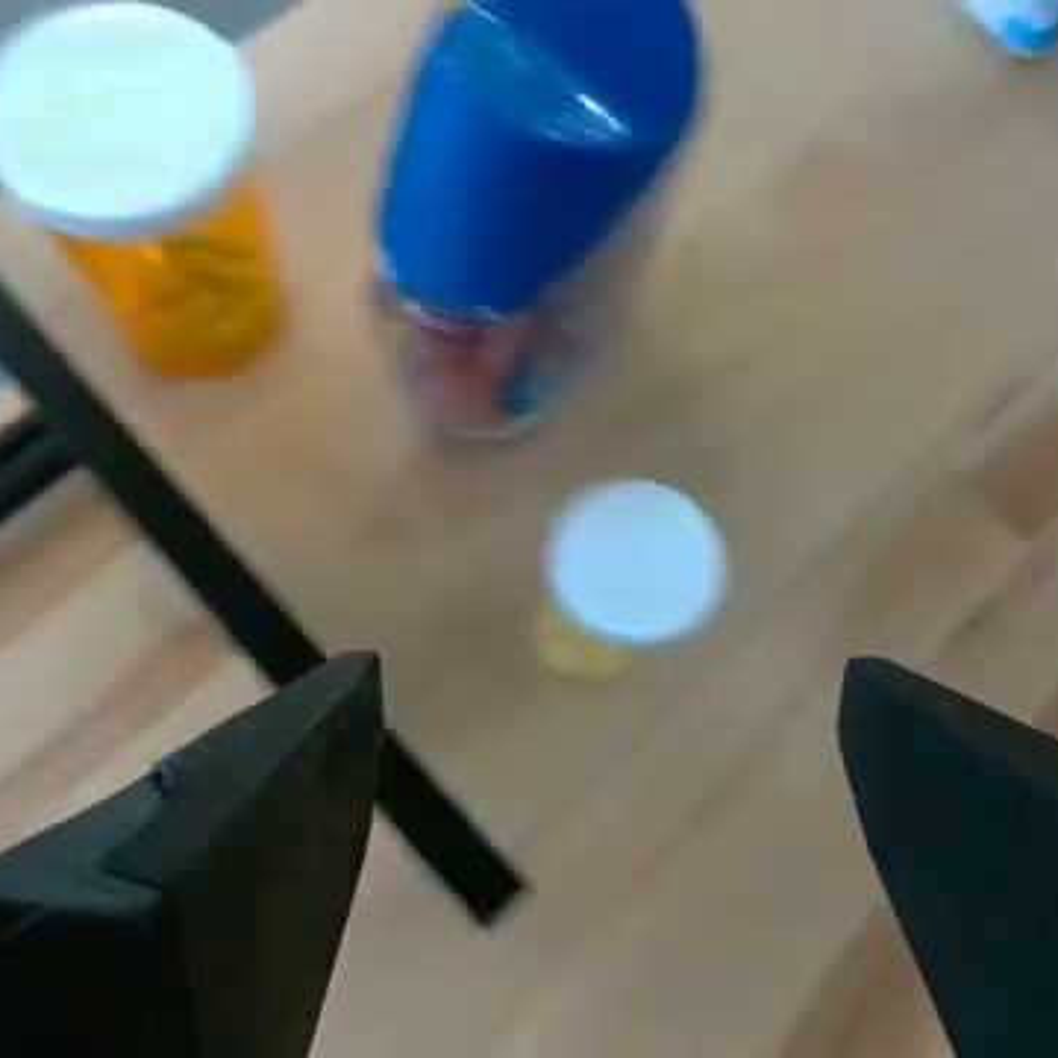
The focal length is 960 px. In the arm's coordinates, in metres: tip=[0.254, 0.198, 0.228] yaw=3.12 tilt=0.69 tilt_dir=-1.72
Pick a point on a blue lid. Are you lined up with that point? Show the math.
Blue lid: pixel (548, 113)
Going straight down, the gripper lands at: (549, 777)
Gap right in the image ~ -0.009 m
Gap up in the image ~ 0.087 m
Image right, in the arm's axes = (cos(yaw), sin(yaw)) = (cos(3.12), sin(3.12)) = (-1.000, 0.022)
Image up, in the arm's axes = (-sin(yaw), cos(yaw)) = (-0.022, -1.000)
Move = gap right * image right + gap up * image up = -0.009 * (-1.000, 0.022) + 0.087 * (-0.022, -1.000) = (0.007, -0.087) m
Goal = tip + move = (0.254, 0.198) + (0.007, -0.087) = (0.261, 0.111) m
Distance to move = sqrt(0.007**2 + (-0.087)**2) = 0.087 m
Lined up (within 0.02 m)? 0.087 >= 0.02, so no
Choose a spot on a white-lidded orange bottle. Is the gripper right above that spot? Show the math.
White-lidded orange bottle: pixel (110, 92)
Going straight down, the gripper lands at: (549, 777)
Gap right in the image ~ -0.081 m
Gap up in the image ~ 0.105 m
Image right, in the arm's axes = (cos(yaw), sin(yaw)) = (cos(3.12), sin(3.12)) = (-1.000, 0.022)
Image up, in the arm's axes = (-sin(yaw), cos(yaw)) = (-0.022, -1.000)
Move = gap right * image right + gap up * image up = -0.081 * (-1.000, 0.022) + 0.105 * (-0.022, -1.000) = (0.079, -0.107) m
Goal = tip + move = (0.254, 0.198) + (0.079, -0.107) = (0.333, 0.091) m
Distance to move = sqrt(0.079**2 + (-0.107)**2) = 0.133 m
Lined up (within 0.02 m)? 0.133 >= 0.02, so no
